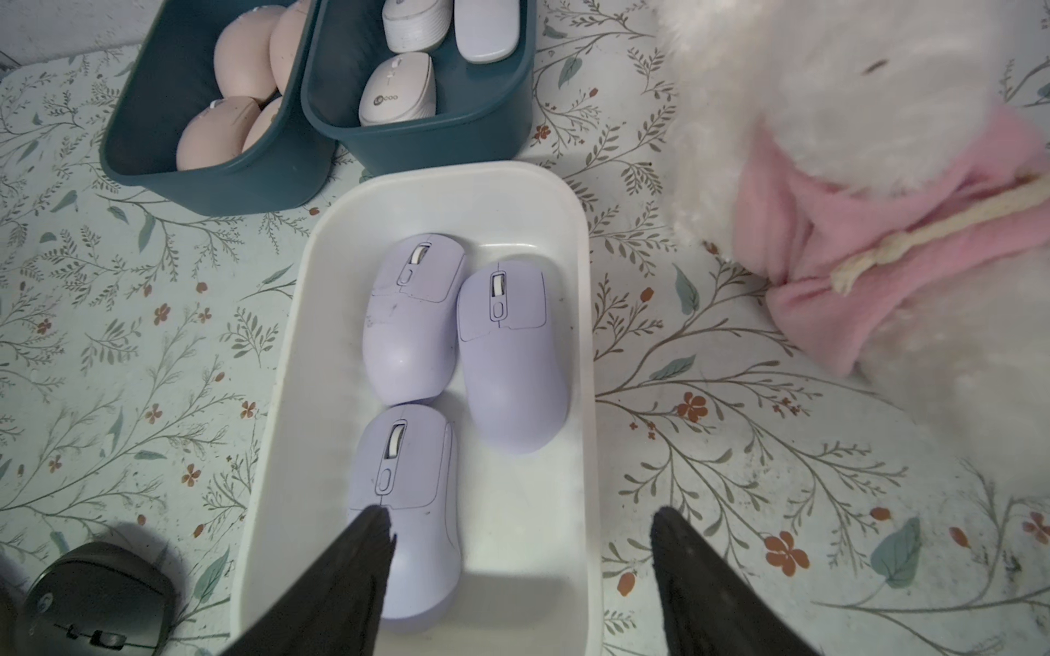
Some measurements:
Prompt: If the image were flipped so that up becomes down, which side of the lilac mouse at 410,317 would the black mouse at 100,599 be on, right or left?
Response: Left.

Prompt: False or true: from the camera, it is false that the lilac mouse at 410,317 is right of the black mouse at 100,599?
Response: False.

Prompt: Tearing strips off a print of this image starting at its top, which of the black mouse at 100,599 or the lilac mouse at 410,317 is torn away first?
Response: The lilac mouse.

